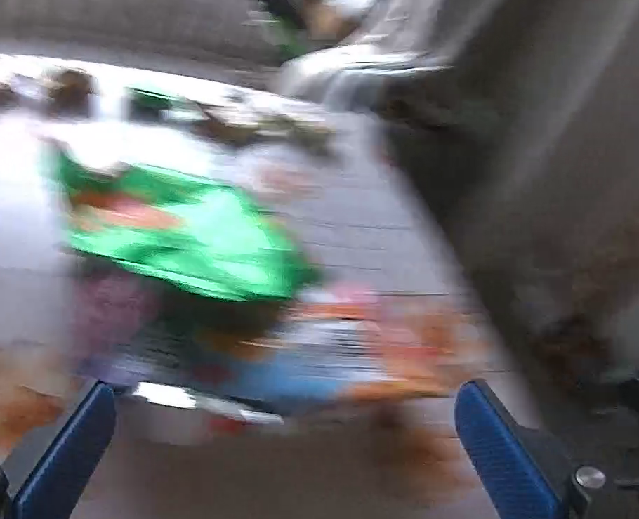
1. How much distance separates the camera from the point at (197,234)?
26.0 centimetres
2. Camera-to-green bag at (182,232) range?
25.3 centimetres
